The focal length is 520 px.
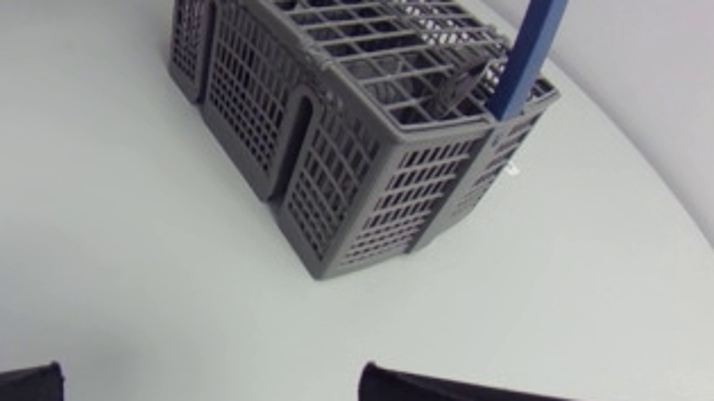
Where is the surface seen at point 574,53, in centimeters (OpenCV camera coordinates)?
(30.1, -19.6, 63.3)

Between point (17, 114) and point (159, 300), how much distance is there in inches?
7.05

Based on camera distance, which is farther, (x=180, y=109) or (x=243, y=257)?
(x=180, y=109)

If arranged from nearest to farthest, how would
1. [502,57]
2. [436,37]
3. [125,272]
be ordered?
[125,272] < [436,37] < [502,57]

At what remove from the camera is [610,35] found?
582 millimetres

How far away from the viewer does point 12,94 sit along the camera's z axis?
0.307 m

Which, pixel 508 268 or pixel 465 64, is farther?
pixel 508 268

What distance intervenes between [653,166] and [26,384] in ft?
2.247

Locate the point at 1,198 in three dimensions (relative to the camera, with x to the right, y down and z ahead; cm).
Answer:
(-20.7, -0.5, 25.1)

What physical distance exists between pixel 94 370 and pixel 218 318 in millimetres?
70

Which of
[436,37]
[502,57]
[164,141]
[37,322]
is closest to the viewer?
[37,322]

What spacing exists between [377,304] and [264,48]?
15.6 cm

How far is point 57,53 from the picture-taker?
1.148 feet

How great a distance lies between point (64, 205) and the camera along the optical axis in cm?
26.5

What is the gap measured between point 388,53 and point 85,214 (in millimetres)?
190

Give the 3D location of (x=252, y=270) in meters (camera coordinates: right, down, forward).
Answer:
(-0.058, 0.039, 0.282)

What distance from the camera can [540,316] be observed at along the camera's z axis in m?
0.339

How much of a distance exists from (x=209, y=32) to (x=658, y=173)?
55.8cm

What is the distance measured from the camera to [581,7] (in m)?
0.601

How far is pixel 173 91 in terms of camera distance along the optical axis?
14.07 inches

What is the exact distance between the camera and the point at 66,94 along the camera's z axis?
0.323m

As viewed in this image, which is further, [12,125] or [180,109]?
[180,109]

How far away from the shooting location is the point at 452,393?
7.8cm
